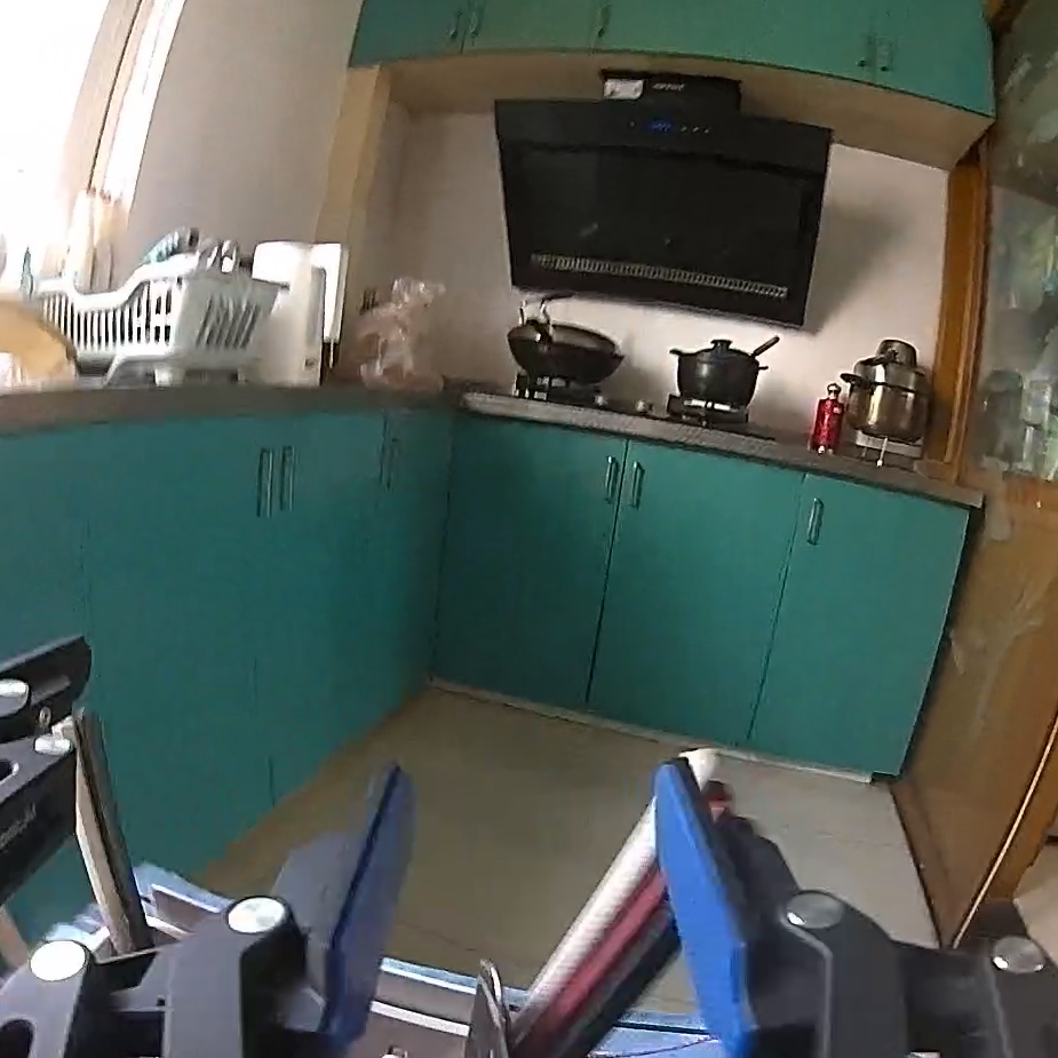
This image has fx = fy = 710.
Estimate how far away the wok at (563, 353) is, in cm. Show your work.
Physical span ≈ 29.4 cm
Opposite edges: (509, 332), (612, 373)
Apparent span = √((612 − 509)² + (373 − 332)²) = 111 px
Depth = focal length × physical span / apparent span = 710 × 29.4 / 111 = 188.1 cm
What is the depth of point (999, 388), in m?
1.391
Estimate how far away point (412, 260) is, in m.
2.084
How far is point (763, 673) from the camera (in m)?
1.656
